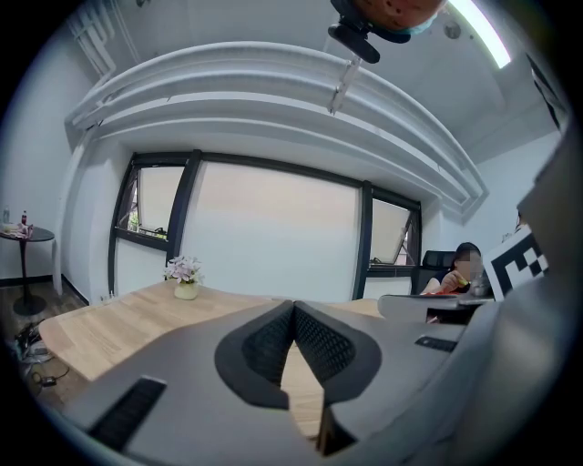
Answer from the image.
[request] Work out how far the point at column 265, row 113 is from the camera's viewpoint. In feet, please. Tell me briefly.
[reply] Close to 2.8 feet.
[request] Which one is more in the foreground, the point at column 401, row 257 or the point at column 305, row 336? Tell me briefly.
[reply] The point at column 305, row 336, by the look of it.
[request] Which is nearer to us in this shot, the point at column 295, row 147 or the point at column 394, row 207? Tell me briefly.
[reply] The point at column 295, row 147 is closest.
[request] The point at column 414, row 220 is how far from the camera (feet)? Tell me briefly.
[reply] That's 4.5 feet.
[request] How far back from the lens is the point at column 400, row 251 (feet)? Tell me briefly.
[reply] The camera is 5.1 feet from the point at column 400, row 251.
